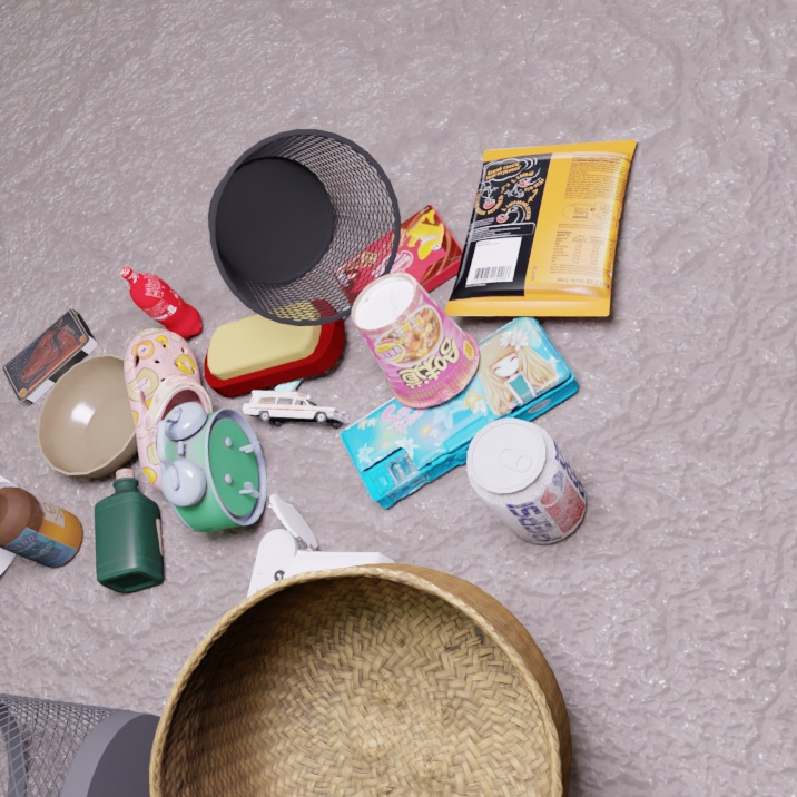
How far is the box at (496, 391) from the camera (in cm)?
100.6
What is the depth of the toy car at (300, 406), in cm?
109.2
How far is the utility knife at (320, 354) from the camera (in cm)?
112.8
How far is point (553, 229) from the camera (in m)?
1.022
